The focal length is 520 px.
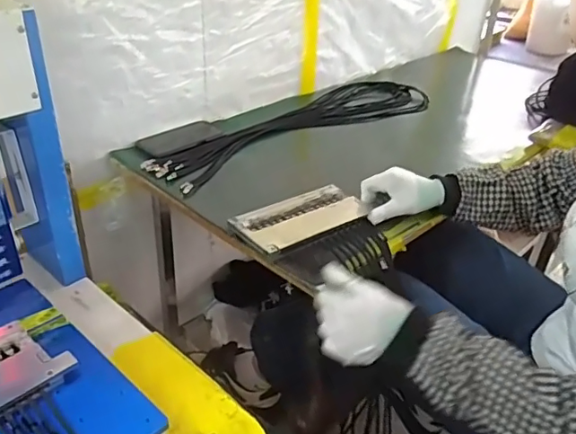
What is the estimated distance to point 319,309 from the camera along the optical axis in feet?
1.965

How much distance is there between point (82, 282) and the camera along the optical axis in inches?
27.54

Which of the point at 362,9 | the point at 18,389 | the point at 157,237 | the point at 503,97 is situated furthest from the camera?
the point at 503,97

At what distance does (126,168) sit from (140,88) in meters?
0.143

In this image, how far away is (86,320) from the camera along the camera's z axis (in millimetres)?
638

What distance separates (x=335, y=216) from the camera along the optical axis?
2.461 ft

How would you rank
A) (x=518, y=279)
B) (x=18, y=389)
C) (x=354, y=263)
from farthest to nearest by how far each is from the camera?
(x=518, y=279)
(x=354, y=263)
(x=18, y=389)

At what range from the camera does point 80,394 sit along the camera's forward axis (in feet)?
1.622

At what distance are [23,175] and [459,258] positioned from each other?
63.6 centimetres

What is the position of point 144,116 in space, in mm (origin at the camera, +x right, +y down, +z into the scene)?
(-257, -179, 924)

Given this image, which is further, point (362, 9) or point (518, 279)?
point (362, 9)

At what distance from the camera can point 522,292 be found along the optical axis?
820 mm

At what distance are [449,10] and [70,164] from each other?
1.132 m

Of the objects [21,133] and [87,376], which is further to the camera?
[21,133]

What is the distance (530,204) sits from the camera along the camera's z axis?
0.787m

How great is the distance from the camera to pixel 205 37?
0.961 meters

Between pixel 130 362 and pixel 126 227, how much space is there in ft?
1.298

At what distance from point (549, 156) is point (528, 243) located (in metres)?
0.707

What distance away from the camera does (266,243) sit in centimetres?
68.5

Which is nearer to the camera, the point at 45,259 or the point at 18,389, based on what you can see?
the point at 18,389

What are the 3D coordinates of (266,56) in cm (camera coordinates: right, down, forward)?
(-4.4, -32.9, 108.2)

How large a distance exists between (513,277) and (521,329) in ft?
0.261

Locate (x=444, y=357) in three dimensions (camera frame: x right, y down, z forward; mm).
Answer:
(158, 142, 532)
